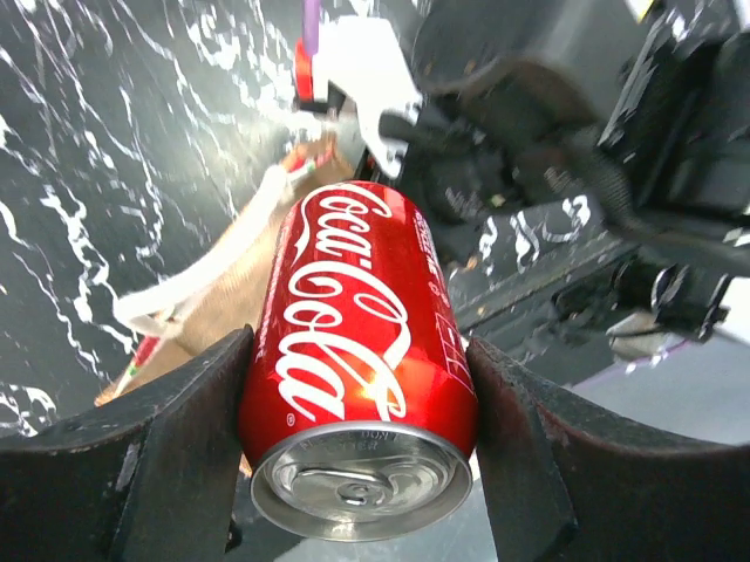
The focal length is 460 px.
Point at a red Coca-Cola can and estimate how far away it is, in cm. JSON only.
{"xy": [358, 412], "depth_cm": 9.7}
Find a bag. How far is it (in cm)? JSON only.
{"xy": [183, 315], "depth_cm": 28.7}
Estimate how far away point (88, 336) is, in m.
0.404
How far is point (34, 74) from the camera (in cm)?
36.3
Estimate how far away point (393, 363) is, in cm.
10.4
